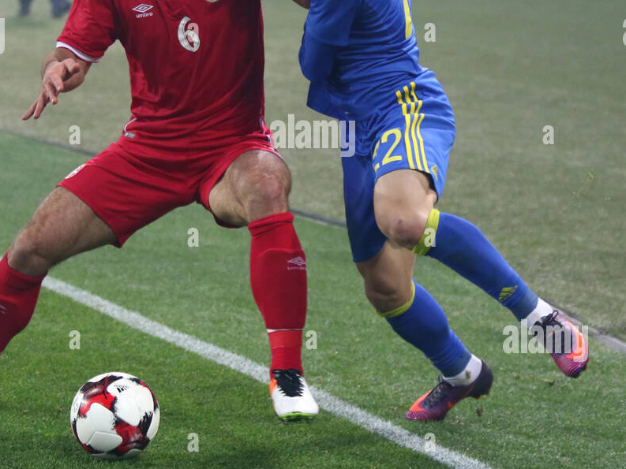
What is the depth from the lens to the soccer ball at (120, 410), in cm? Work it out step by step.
Opposite edges: (69, 415), (160, 415)
Real size across the line of sight ≈ 28.0 cm
Apparent size = 160 − 69 = 91 px
Focal length ≈ 1290 px
Depth = focal length × real size / apparent size = 1290 × 28.0 / 91 = 396.9 cm
